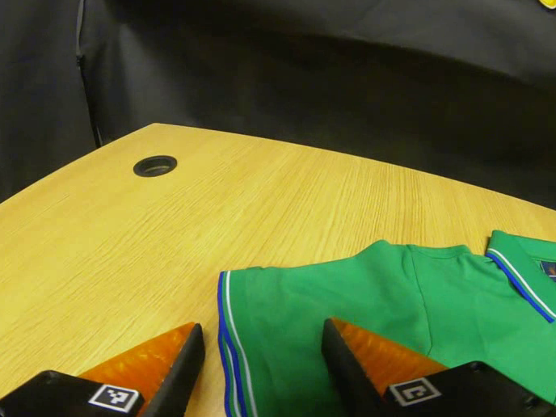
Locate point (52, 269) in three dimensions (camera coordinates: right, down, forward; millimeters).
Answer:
(-189, 61, 147)

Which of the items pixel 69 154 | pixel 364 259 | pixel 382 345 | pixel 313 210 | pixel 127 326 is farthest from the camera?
pixel 69 154

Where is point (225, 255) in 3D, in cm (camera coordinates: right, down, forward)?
(-3.8, 4.0, 18.4)

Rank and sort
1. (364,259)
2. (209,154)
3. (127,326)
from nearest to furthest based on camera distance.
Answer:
1. (127,326)
2. (364,259)
3. (209,154)

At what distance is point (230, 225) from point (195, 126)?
0.280m

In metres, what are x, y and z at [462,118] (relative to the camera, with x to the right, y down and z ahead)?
(0.239, -0.127, 0.245)

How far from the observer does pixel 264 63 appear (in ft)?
1.006

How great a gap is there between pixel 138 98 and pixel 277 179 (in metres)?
0.363

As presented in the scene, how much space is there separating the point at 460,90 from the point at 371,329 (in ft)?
1.018

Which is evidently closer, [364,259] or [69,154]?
[364,259]

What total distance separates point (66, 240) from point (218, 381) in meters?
0.191

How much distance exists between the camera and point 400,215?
23.3 cm

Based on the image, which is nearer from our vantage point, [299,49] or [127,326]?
[127,326]

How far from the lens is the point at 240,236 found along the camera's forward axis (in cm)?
20.1

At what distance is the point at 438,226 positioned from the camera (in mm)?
220

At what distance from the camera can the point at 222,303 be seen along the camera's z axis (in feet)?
0.473

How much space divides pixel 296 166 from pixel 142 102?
1.146ft

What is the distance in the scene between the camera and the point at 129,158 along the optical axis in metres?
0.299

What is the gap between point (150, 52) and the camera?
1.095 ft

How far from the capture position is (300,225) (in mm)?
214

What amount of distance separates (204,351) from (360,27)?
0.379 meters

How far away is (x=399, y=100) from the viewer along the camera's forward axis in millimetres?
272

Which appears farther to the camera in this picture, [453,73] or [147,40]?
[147,40]
